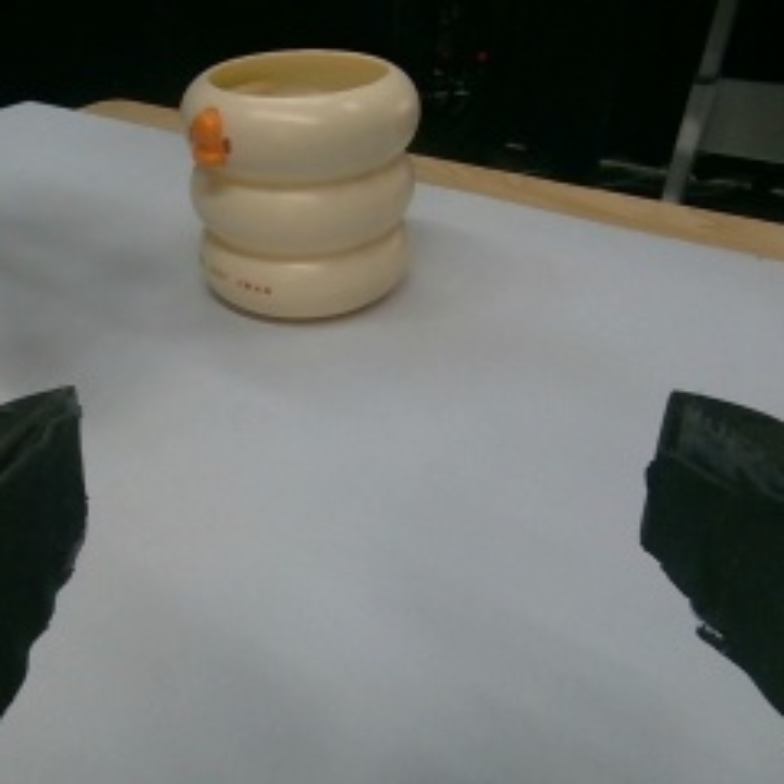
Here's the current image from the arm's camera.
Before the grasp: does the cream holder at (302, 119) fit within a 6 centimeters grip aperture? no
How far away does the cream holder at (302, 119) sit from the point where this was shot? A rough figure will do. 27 centimeters from the camera.
